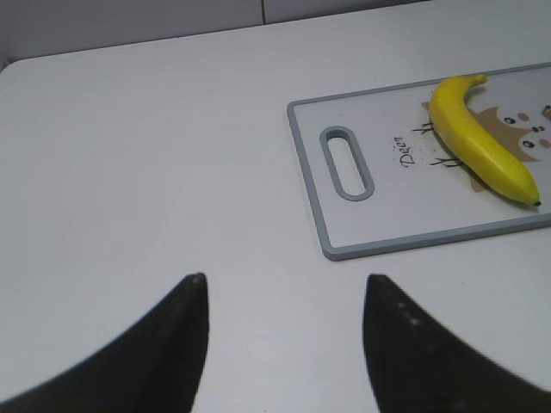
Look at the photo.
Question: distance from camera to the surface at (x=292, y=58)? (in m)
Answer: roughly 0.601 m

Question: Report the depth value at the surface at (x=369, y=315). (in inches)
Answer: roughly 4.4 in

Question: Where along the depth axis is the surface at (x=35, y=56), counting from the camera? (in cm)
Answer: roughly 64.6 cm

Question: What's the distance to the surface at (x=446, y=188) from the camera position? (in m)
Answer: roughly 0.421 m

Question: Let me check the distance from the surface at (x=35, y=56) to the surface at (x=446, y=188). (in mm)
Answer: roughly 614 mm

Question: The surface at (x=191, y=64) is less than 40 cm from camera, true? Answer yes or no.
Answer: no

